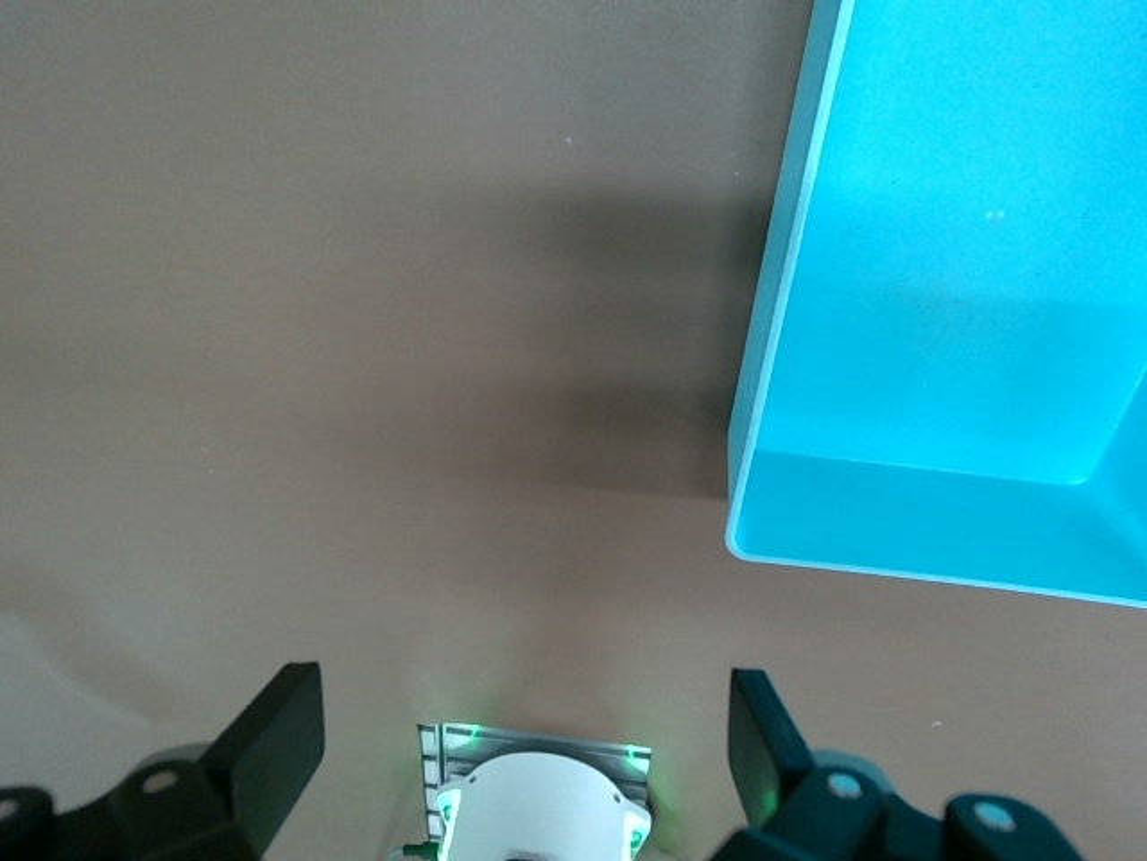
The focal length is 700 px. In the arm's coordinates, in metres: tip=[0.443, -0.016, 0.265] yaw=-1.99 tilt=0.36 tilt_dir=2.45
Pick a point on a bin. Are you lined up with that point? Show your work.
Bin: pixel (762, 487)
Going straight down, the gripper lands at: (600, 331)
Error right in the picture ≈ 0.095 m
Error up in the picture ≈ -0.076 m
Picture right, in the arm's axes = (cos(yaw), sin(yaw)) = (cos(-1.99), sin(-1.99)) = (-0.407, -0.913)
Picture up, in the arm's axes = (-sin(yaw), cos(yaw)) = (0.913, -0.407)
Move = error right × picture right + error up × picture up = 0.095 × (-0.407, -0.913) + (-0.076) × (0.913, -0.407) = (-0.108, -0.056) m
Goal = tip + move = (0.443, -0.016) + (-0.108, -0.056) = (0.335, -0.072) m
Distance to move = √((-0.108)² + (-0.056)²) = 0.122 m
Lined up (within 0.02 m)? 0.122 ≥ 0.02, so no
